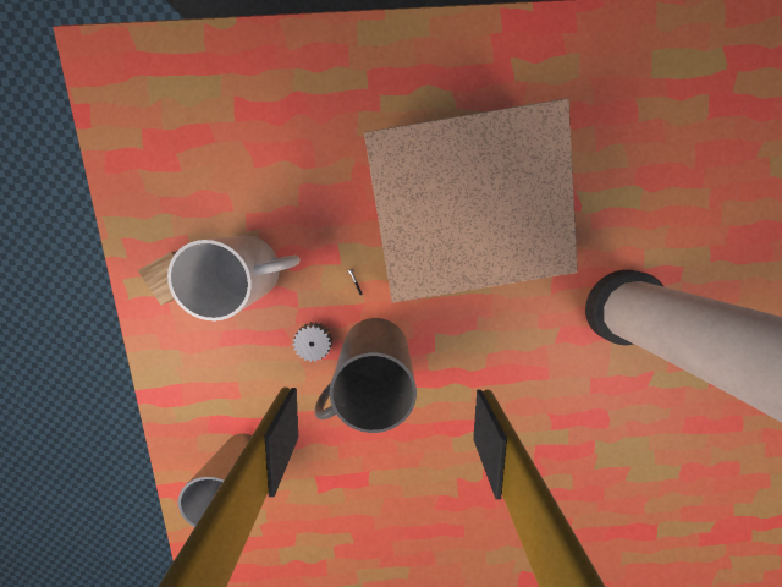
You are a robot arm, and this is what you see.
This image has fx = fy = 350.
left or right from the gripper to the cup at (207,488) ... left
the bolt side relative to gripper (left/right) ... left
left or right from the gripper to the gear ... left
